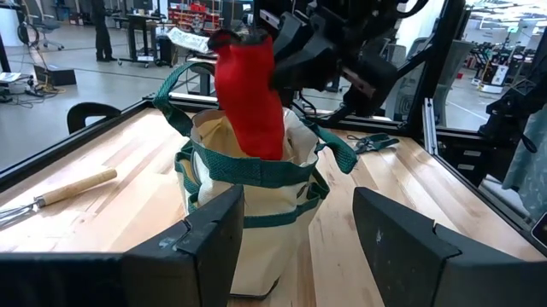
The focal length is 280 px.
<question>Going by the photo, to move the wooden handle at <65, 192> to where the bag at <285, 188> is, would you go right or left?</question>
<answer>Right</answer>
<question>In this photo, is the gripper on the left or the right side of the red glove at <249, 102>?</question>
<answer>Right</answer>
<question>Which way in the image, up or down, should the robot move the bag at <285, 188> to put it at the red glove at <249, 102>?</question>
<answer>Up</answer>
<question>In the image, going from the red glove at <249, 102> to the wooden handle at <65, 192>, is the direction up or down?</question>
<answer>Down</answer>
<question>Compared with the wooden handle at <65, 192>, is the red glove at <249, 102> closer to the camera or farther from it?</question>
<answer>Closer</answer>
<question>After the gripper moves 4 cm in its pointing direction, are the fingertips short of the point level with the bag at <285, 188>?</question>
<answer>Yes</answer>
